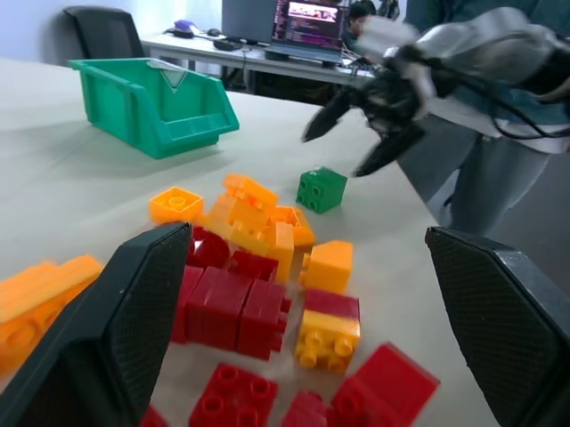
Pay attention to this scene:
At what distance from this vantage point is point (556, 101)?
0.395 metres

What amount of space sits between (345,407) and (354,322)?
5.3 centimetres

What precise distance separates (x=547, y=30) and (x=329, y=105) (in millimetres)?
233

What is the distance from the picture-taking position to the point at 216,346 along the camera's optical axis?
0.189m

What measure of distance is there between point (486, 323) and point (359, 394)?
98 millimetres

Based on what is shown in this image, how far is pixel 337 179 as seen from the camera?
0.361m

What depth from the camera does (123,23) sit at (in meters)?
1.183

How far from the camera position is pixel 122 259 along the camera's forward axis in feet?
0.235

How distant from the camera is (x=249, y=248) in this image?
0.786 feet

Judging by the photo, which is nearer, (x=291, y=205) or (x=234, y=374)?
(x=234, y=374)

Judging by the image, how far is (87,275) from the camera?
0.596 feet

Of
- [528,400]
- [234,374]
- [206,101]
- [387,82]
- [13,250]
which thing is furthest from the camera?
[206,101]

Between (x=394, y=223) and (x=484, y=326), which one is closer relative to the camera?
(x=484, y=326)

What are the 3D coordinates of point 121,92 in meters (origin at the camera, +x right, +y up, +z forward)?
(-0.184, 0.138, 0.393)

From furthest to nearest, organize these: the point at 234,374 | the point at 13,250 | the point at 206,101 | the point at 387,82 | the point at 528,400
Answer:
the point at 206,101, the point at 387,82, the point at 13,250, the point at 234,374, the point at 528,400

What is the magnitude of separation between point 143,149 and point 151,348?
1.241ft

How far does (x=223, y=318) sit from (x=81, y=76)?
395mm

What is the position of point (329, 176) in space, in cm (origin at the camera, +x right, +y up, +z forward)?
(4.6, 4.0, 36.5)

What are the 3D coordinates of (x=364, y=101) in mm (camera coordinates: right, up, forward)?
(83, 118, 364)

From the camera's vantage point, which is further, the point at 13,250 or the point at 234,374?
the point at 13,250

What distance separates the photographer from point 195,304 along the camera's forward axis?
180 millimetres

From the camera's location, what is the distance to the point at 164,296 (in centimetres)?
8.0

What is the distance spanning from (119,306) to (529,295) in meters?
0.074
